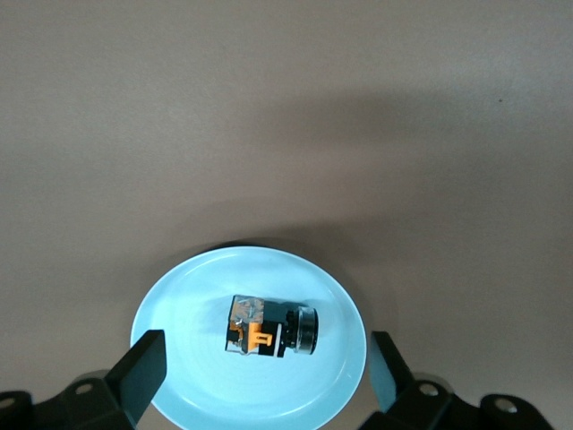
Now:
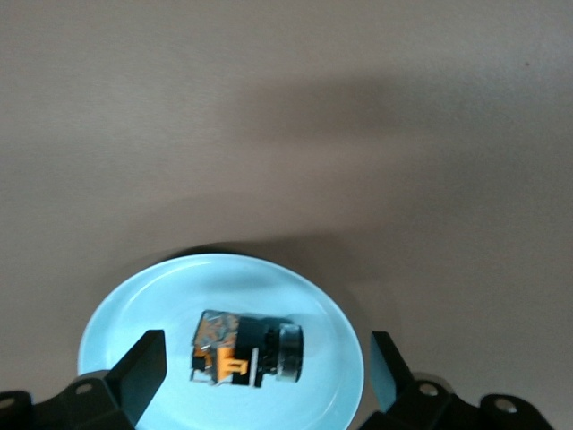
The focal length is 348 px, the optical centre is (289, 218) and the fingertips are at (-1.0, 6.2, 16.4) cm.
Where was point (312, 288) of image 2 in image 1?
[325, 277]
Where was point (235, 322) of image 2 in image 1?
[261, 305]
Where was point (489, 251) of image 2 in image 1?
[471, 248]
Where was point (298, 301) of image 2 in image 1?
[313, 288]
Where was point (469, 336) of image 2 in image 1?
[457, 323]
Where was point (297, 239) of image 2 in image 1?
[312, 233]
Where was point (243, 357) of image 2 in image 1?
[268, 331]
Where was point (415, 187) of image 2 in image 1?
[409, 189]
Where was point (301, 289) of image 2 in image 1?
[316, 278]
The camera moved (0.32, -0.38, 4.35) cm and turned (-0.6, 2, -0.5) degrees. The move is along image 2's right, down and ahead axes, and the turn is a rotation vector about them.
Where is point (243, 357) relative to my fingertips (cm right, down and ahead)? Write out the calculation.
Same point in image 1: (268, 331)
Lens distortion: small
Without the rotation = (268, 331) rotated by (0.6, -2, 0.5) degrees = (255, 327)
Disparity in y = 327 - 357 = -30 px
Pixels from centre = 327 - 218 = 109 px
Depth = (focal length · move down - pixels from centre · move ahead) / disparity = (348 · (-0.38) - 109 · 4.35) / (-30) = (-132.24 - 474.15) / (-30) = -606.39 / (-30) = 20.2 cm
Right of the camera = (x - centre x) · depth / focal length = (243 - 289) · 20.2 / 348 = -2.7 cm
Down from the camera = (y - centre y) · depth / focal length = (357 - 218) · 20.2 / 348 = 8.1 cm
Offset = (right, down, depth) - fingertips = (-2.7, 8.1, 20.2) - (-1.0, 6.2, 16.4) = (-1.7, 1.9, 3.8) cm
Between the fingers? no
